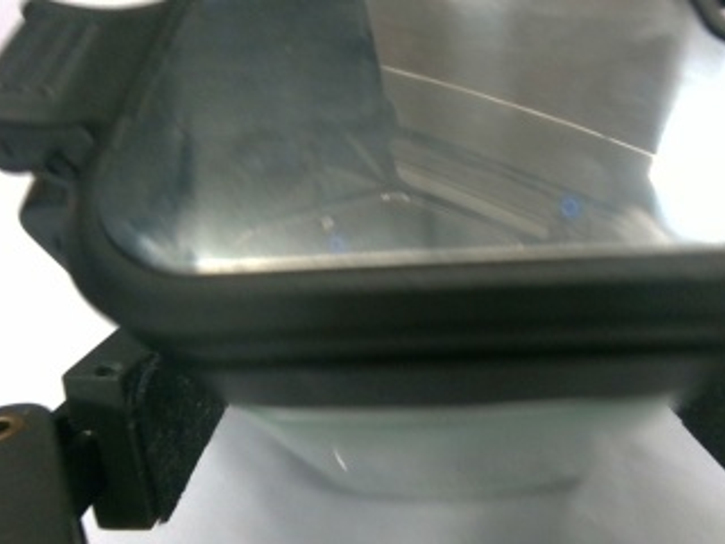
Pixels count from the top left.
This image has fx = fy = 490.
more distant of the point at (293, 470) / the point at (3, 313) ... point at (3, 313)
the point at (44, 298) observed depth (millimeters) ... 158
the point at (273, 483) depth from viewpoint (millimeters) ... 117
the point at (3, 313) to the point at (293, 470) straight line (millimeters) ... 106
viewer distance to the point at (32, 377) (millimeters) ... 134
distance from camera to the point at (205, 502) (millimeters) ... 118
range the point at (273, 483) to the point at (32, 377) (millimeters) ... 70
